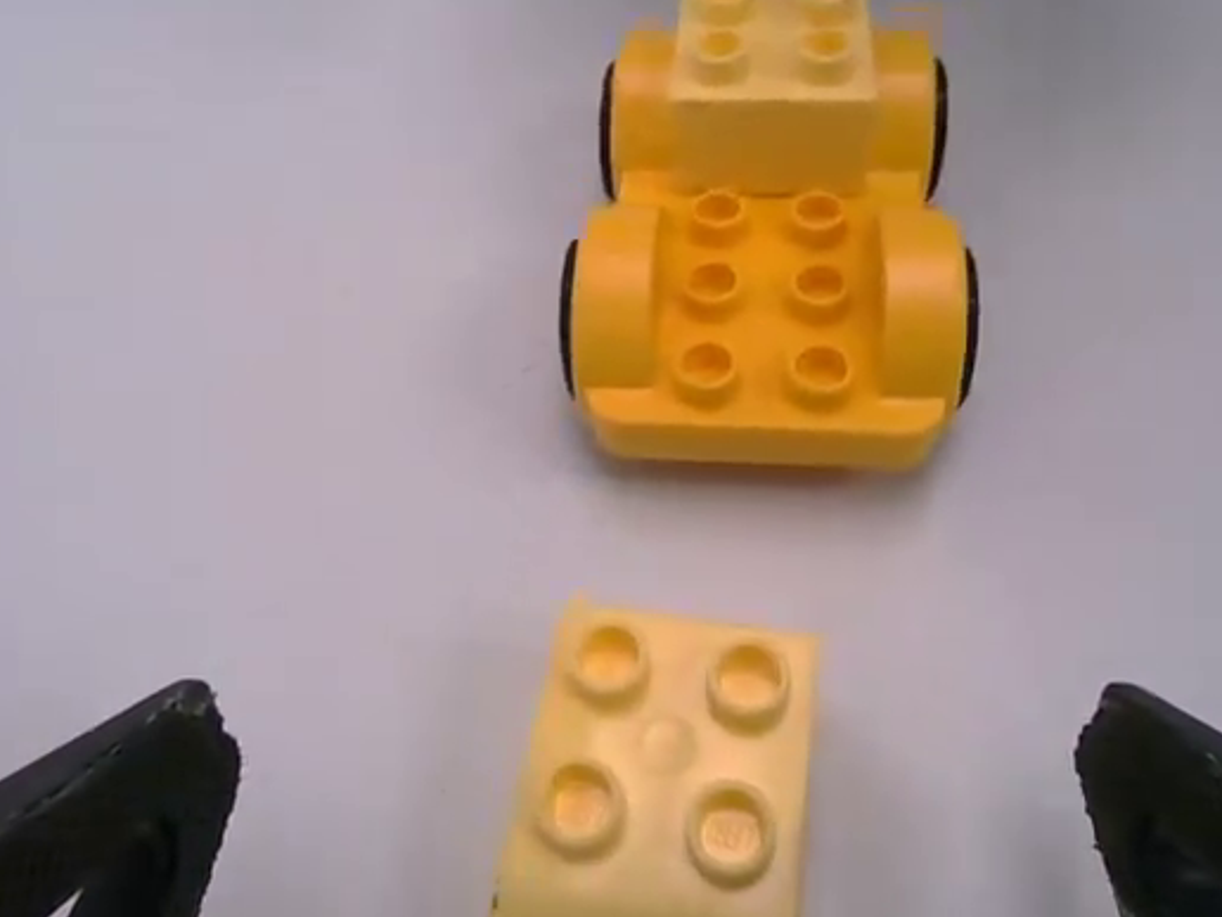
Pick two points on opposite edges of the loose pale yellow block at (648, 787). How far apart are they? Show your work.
Actual size ≈ 3.2 cm
Edges: (522, 779), (806, 798)
Size in the image = √((806 − 522)² + (798 − 779)²) = 285 px
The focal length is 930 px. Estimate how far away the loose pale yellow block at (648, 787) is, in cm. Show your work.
Depth = focal length × actual size / size in the image = 930 × 3.2 / 285 = 10.4 cm
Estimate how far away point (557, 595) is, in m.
0.139
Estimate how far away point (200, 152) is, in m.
0.208
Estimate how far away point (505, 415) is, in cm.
15.9
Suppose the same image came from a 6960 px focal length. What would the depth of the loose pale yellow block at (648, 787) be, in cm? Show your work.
Depth = focal length × actual size / size in the image = 6960 × 3.2 / 285 = 78.1 cm
